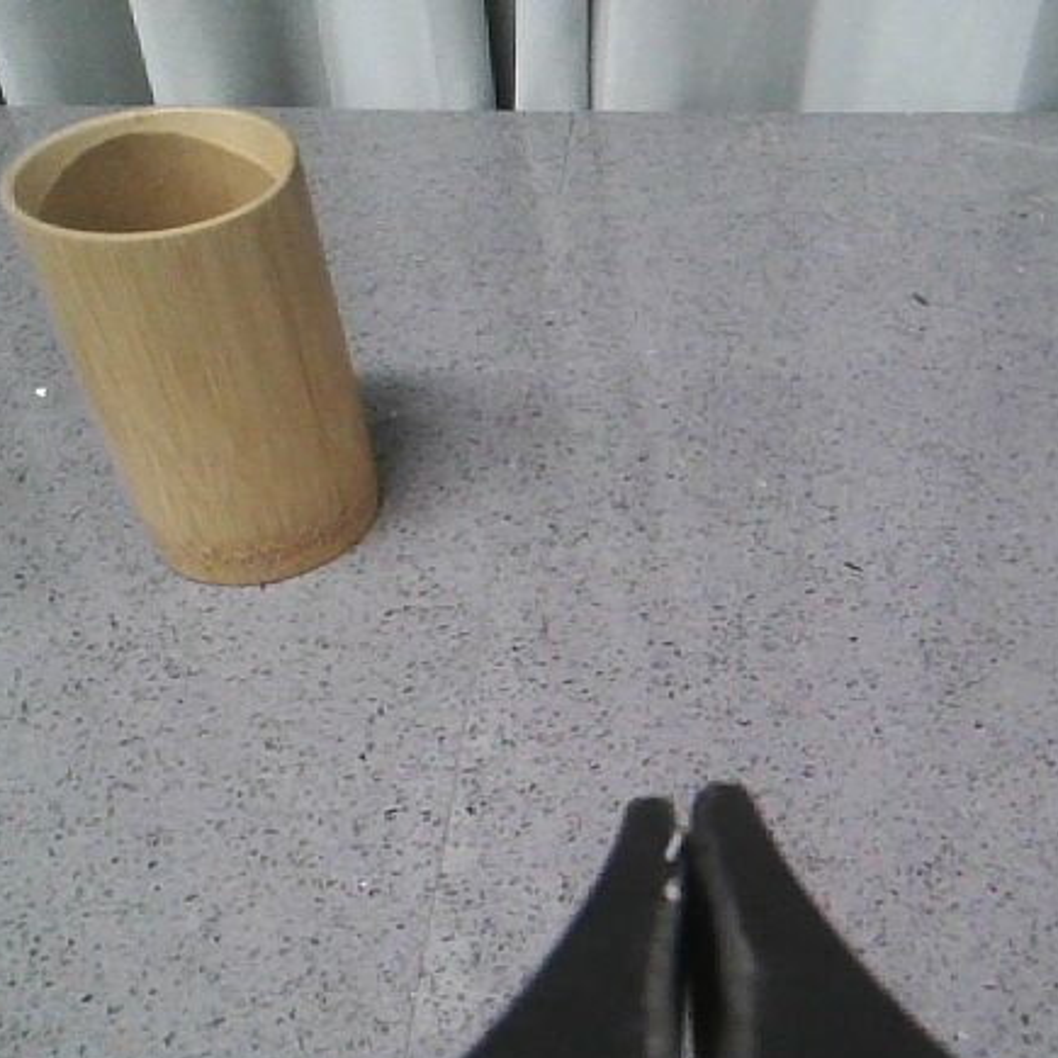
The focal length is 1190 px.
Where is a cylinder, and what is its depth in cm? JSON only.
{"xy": [220, 322], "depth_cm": 32.9}
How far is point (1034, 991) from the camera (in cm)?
29.9
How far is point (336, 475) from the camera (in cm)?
39.0
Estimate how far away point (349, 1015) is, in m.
0.294
